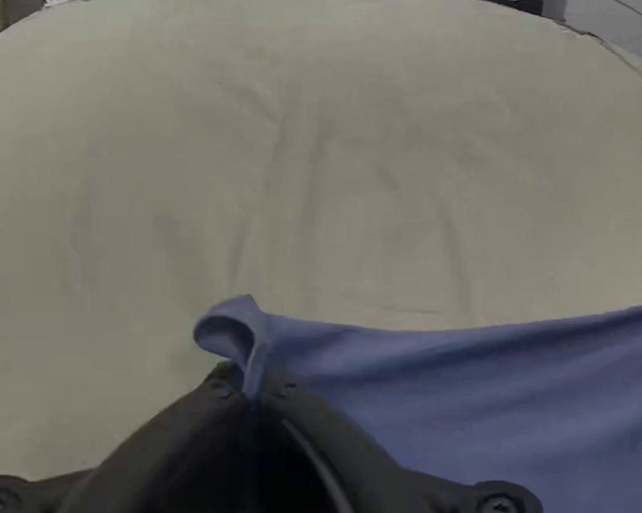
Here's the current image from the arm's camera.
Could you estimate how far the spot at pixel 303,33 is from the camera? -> I'd say 36.8 centimetres.
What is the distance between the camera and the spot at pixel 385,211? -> It's about 19.1 centimetres away.
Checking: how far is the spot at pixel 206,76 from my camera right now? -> That's 28.1 centimetres.
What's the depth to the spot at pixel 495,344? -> I'd say 13.3 centimetres.
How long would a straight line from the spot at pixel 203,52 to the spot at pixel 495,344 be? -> About 37.3 centimetres apart.
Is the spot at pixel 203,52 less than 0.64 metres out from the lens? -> Yes.
